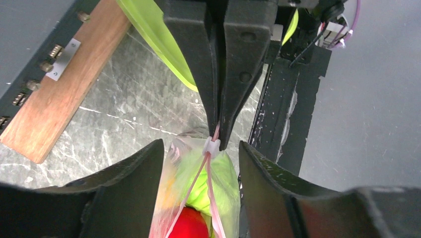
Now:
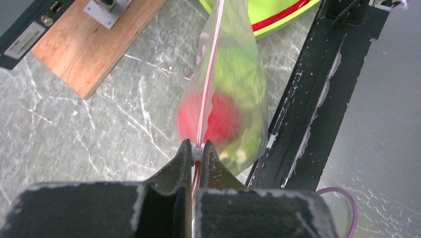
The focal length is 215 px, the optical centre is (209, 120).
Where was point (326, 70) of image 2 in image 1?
[286, 108]
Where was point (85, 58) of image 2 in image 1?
[31, 116]
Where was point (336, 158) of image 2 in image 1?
hidden
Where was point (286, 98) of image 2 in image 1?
[253, 139]
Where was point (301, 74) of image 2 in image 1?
[264, 114]
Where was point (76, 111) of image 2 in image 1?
[30, 177]
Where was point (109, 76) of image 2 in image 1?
[65, 133]
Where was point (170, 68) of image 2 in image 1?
[133, 118]
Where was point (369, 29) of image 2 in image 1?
[317, 67]
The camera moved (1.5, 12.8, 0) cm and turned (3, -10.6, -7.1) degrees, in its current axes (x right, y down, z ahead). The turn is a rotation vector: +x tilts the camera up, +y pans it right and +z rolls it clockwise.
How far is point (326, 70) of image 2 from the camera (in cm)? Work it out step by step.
Same point in image 1: (286, 108)
Lens distortion: small
With the camera's turn undone = (286, 108) rotated by (-3, 10.6, 7.1) degrees = (335, 132)
Shift in y = 132 - 70 = 62 px
Pixels from centre = 132 - 120 = 12 px
Depth = (focal length · move down - pixels from centre · move ahead) / shift = (215 · 12.8 - 12 · 0) / 62 = (2752 - 0) / 62 = 2752 / 62 = 44.4 cm
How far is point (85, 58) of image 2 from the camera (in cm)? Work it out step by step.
Same point in image 1: (31, 116)
Lens distortion: small
With the camera's turn undone = (31, 116) rotated by (-3, 10.6, 7.1) degrees = (91, 110)
Shift in y = 110 - 58 = 52 px
Pixels from centre = 110 - 120 = -10 px
Depth = (focal length · move down - pixels from centre · move ahead) / shift = (215 · 12.8 - (-10) · 0) / 52 = (2752 - 0) / 52 = 2752 / 52 = 52.9 cm
